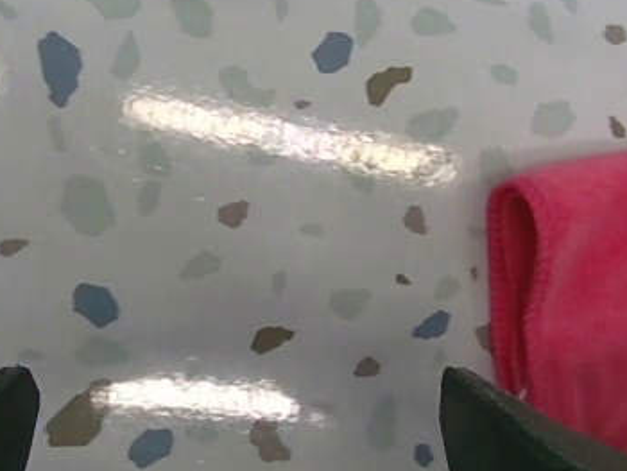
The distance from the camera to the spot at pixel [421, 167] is 0.253 m.
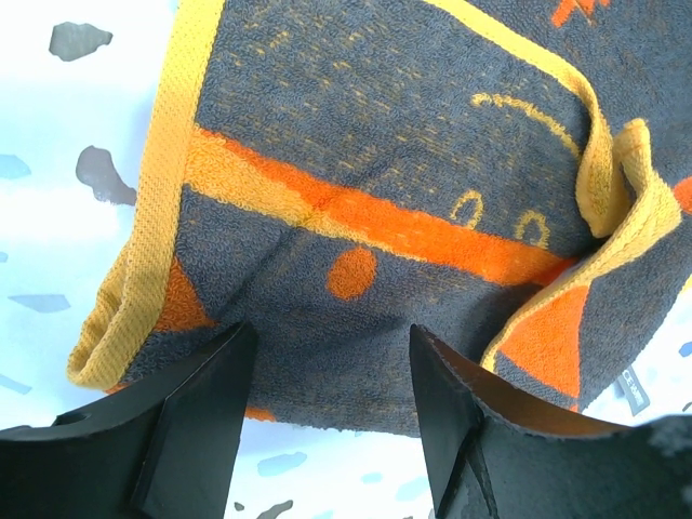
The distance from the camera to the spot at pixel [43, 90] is 0.110 m.
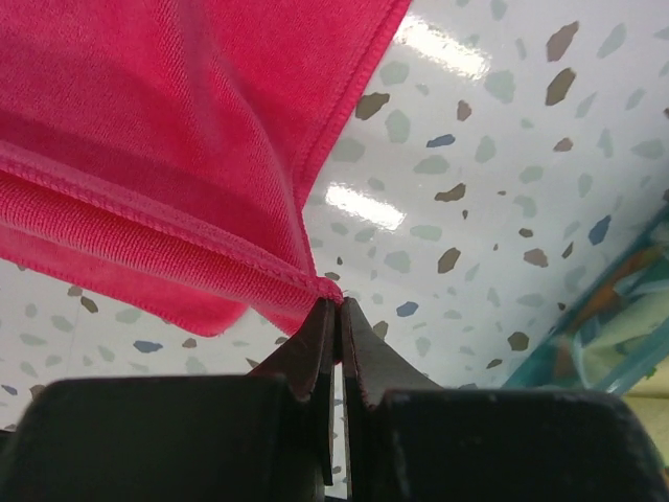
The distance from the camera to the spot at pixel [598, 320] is 0.275 m.
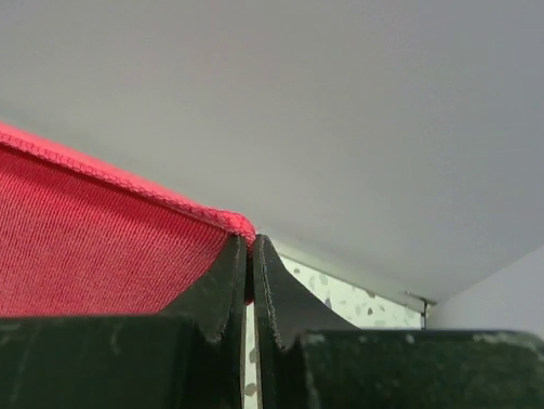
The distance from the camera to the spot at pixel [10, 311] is 0.149 m.
